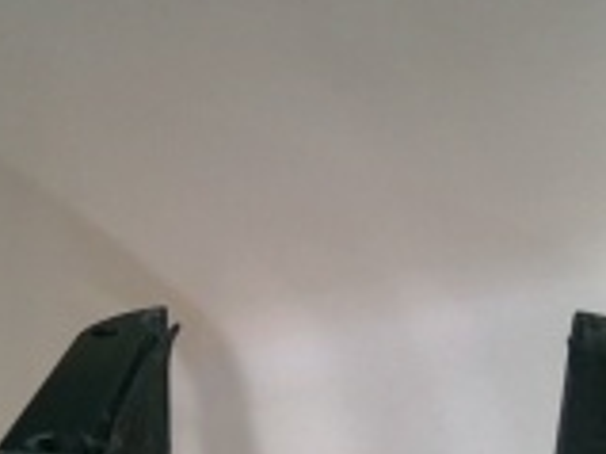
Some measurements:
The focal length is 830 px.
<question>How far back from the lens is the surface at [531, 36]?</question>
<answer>The surface at [531, 36] sits about 195 millimeters away.</answer>
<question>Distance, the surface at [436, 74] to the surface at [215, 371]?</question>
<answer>About 114 millimeters, straight-line.</answer>
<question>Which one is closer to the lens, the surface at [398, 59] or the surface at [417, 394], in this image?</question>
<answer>Should be the surface at [398, 59].</answer>
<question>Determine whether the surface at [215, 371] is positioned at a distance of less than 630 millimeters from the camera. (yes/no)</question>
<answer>yes</answer>
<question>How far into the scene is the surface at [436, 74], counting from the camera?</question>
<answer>Approximately 197 millimeters.</answer>
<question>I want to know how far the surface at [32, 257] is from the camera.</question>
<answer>It's 189 millimeters away.</answer>
